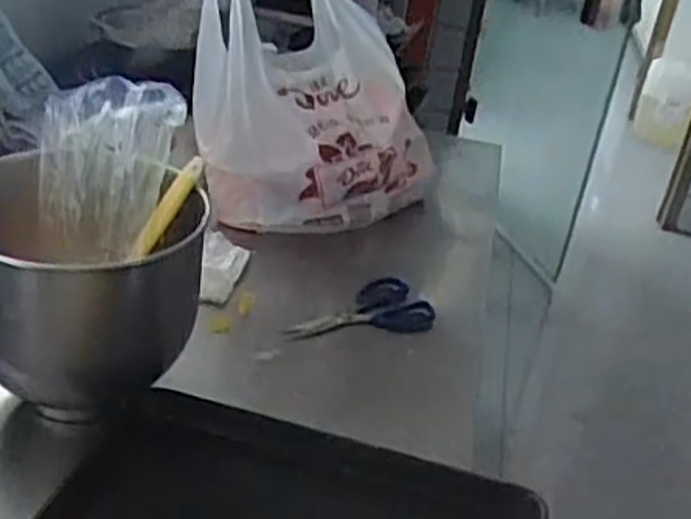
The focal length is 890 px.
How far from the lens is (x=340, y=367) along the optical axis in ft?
3.391

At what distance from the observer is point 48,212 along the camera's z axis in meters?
0.824

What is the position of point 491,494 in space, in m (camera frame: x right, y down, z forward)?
(0.132, 0.212, 0.808)

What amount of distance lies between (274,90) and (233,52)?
7.1 cm

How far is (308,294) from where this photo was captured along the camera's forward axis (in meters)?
1.173

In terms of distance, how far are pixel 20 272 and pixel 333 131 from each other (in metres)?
0.573

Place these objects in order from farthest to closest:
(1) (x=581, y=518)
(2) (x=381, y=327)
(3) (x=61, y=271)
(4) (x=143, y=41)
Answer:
(1) (x=581, y=518) > (4) (x=143, y=41) > (2) (x=381, y=327) > (3) (x=61, y=271)

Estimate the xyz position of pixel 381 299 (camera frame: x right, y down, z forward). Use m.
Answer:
(0.045, 0.050, 1.127)

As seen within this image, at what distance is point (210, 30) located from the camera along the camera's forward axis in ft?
3.673

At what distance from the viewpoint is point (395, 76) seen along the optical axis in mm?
1323

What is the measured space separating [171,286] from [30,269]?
142 millimetres

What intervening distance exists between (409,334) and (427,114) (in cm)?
191.9

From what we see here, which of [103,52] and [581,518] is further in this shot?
[581,518]

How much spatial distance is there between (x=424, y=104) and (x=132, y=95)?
2.121m

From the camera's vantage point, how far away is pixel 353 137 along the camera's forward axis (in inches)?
47.40

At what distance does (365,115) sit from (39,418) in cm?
63.2

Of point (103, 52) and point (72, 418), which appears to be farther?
point (103, 52)

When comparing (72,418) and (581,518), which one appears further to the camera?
(581,518)

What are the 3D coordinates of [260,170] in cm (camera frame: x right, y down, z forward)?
(-11.0, -11.5, 114.5)

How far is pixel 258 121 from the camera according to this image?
3.621 ft

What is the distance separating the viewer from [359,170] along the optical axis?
4.039 ft

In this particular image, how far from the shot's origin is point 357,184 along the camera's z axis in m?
1.234

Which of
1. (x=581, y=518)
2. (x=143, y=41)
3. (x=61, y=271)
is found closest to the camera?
(x=61, y=271)
